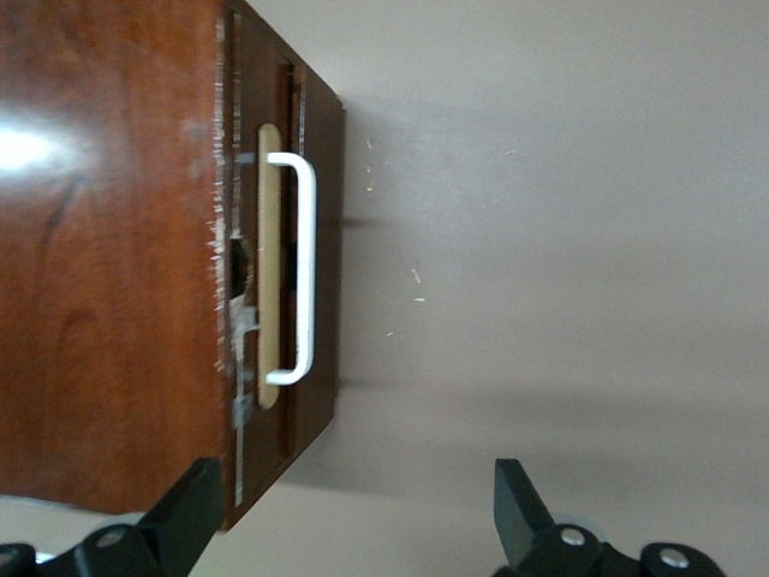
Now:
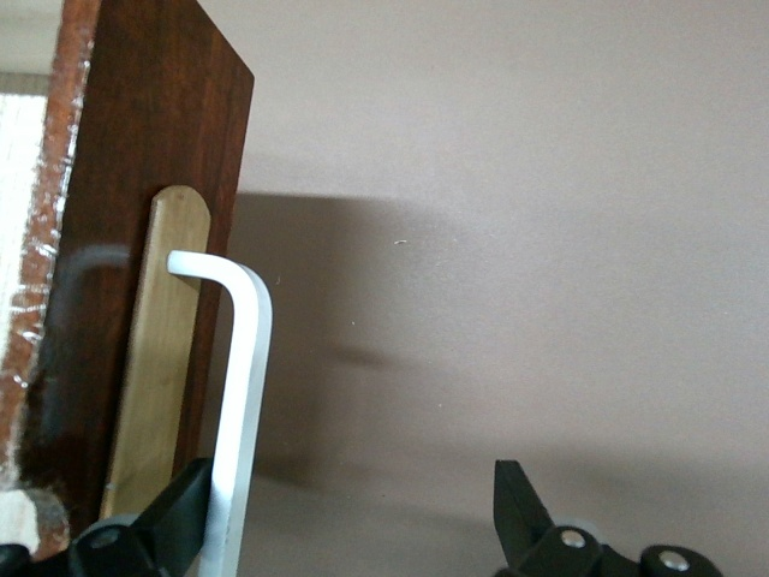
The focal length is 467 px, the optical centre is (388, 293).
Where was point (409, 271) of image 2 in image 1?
[517, 169]
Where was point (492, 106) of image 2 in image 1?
[566, 57]
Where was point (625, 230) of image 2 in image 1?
[651, 132]
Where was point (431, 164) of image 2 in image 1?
[528, 99]
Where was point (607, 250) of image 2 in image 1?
[641, 146]
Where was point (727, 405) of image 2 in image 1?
[710, 231]
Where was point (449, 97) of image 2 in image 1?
[538, 53]
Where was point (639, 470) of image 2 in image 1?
[660, 273]
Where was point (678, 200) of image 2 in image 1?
[684, 111]
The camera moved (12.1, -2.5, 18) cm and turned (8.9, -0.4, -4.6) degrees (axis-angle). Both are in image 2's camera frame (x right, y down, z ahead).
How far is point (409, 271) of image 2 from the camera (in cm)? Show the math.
Match in image 1: (517, 169)
Lens distortion: small
With the camera's turn undone = (517, 169) rotated by (-8.9, 0.4, 4.6) degrees = (523, 254)
Disparity in x = 523 - 409 = 114 px
Pixels from centre = 523 - 388 = 135 px
Depth = (focal length * move right - pixels from centre * move ahead) / disparity = (467 * 12.1 - 135 * 18) / 114 = (5650.7 - 2430) / 114 = 3220.7 / 114 = 28.3 cm
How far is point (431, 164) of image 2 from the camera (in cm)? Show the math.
Match in image 1: (528, 99)
Lens distortion: small
With the camera's turn undone = (528, 99) rotated by (-8.9, 0.4, 4.6) degrees = (536, 190)
Disparity in x = 536 - 431 = 105 px
Pixels from centre = 536 - 388 = 148 px
Depth = (focal length * move right - pixels from centre * move ahead) / disparity = (467 * 12.1 - 148 * 18) / 105 = (5650.7 - 2664) / 105 = 2986.7 / 105 = 28.4 cm
